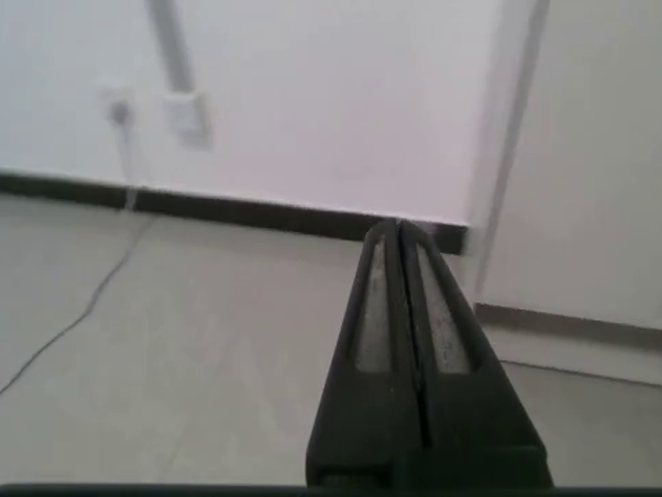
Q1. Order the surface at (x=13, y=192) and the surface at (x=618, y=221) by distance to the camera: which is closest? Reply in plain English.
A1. Comparing the surface at (x=13, y=192) with the surface at (x=618, y=221), the nearer to the camera is the surface at (x=618, y=221).

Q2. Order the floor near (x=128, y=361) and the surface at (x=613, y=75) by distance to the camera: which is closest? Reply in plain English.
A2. Comparing the floor near (x=128, y=361) with the surface at (x=613, y=75), the nearer to the camera is the surface at (x=613, y=75).

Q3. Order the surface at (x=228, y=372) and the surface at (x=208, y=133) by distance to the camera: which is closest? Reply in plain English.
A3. Comparing the surface at (x=228, y=372) with the surface at (x=208, y=133), the nearer to the camera is the surface at (x=228, y=372).

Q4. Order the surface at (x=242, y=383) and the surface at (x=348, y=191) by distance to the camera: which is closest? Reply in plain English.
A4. Comparing the surface at (x=242, y=383) with the surface at (x=348, y=191), the nearer to the camera is the surface at (x=242, y=383).

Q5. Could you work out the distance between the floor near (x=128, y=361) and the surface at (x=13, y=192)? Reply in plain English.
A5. As the crow flies, the floor near (x=128, y=361) to the surface at (x=13, y=192) is 22.0 inches.

